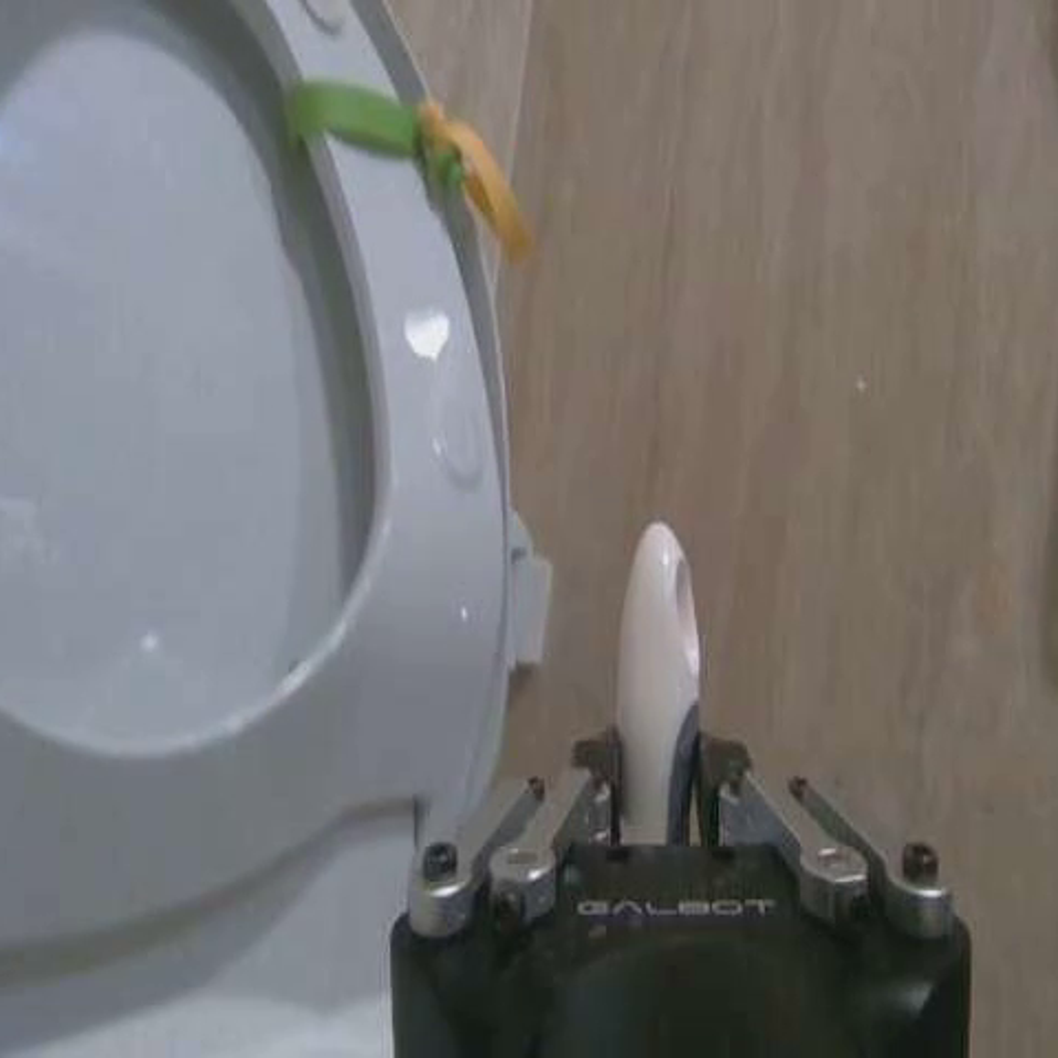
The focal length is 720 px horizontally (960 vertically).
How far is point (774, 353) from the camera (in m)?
0.690
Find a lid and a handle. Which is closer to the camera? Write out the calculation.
Lid: pixel (439, 373), depth ≈ 42.5 cm
Handle: pixel (653, 644), depth ≈ 19.9 cm
Comparison: 19.9 < 42.5
Closer: handle
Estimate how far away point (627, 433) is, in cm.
78.4
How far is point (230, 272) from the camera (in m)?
0.392
